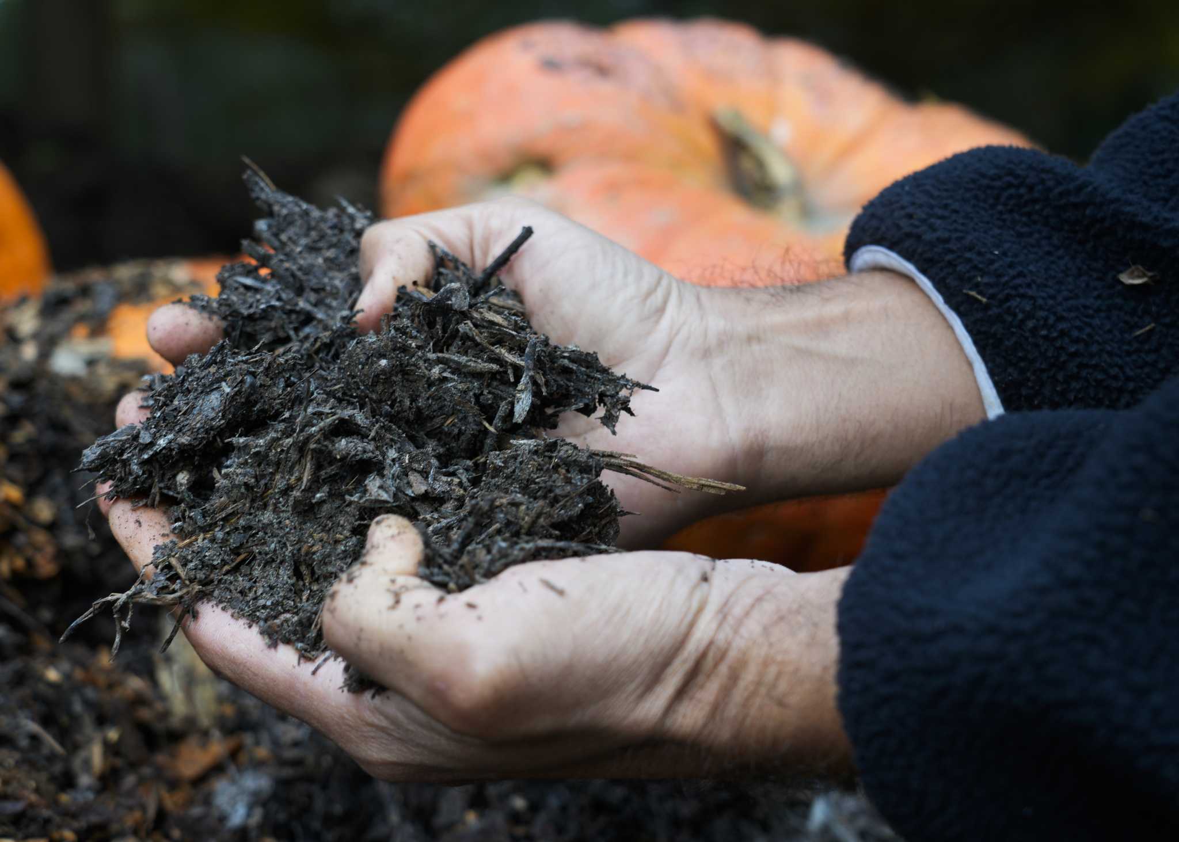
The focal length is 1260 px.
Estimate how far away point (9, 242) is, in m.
0.699
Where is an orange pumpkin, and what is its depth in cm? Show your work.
Location: (683, 176)
Opposite edges: (480, 44), (881, 492)
Size in pixels = √((881 - 480)² + (492 - 44)²) = 601 px
Actual size ≈ 31.7 cm
Depth = focal length · actual size / size in pixels = 1260 · 31.7 / 601 = 66.5 cm
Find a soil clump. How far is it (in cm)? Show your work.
Location: (360, 430)
Opposite edges: (82, 464), (643, 388)
Size in pixels = √((643 - 82)² + (464 - 388)²) = 566 px
Actual size ≈ 16.1 cm
Depth = focal length · actual size / size in pixels = 1260 · 16.1 / 566 = 35.8 cm
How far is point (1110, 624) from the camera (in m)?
0.284
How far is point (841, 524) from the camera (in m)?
0.540
